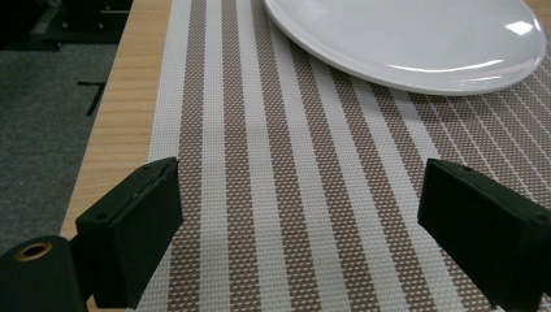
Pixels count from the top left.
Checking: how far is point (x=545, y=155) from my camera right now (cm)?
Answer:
Approximately 15.5cm
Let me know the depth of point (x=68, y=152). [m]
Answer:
Approximately 0.880m
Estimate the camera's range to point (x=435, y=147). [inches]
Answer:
Approximately 6.0in
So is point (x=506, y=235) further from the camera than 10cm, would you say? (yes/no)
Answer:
No
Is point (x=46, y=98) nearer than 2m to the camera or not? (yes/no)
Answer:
Yes
